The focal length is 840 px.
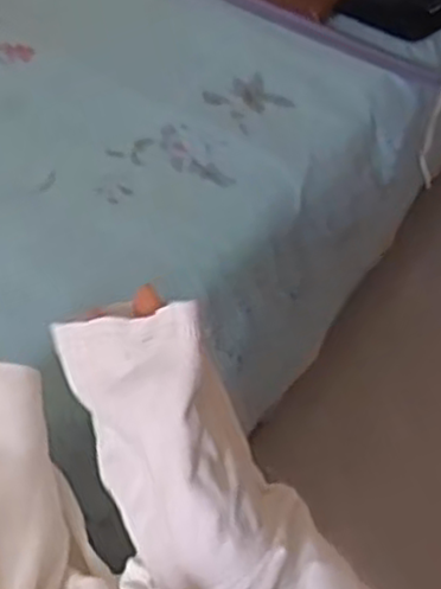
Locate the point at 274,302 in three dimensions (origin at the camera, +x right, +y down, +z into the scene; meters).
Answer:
(0.048, 0.007, 0.755)

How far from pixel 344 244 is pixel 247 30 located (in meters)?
0.261

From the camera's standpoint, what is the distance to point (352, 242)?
0.841 m

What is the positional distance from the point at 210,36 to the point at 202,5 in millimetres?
53

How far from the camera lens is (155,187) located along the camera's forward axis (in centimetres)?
75.1

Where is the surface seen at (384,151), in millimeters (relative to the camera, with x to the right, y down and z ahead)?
(169, -148, 871)

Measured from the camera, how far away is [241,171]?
2.538 feet

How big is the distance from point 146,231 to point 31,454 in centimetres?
25.0

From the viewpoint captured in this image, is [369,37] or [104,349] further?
[369,37]

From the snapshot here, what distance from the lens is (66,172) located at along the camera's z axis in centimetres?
74.3

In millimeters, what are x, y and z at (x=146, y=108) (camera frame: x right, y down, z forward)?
(-73, -183, 814)

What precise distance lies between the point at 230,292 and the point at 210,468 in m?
0.322

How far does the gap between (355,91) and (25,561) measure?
0.569 meters

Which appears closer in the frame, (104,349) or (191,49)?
(104,349)

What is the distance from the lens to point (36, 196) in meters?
0.724

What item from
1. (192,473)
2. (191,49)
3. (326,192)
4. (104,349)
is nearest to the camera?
(192,473)

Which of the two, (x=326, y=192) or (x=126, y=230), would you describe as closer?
(x=126, y=230)

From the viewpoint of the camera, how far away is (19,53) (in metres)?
0.848

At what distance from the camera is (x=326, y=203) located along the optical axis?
795 millimetres

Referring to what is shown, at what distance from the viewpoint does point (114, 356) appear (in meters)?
0.444

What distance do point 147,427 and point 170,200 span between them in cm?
36.2

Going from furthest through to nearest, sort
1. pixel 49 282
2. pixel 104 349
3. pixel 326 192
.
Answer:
1. pixel 326 192
2. pixel 49 282
3. pixel 104 349

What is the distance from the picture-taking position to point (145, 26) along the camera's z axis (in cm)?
89.4
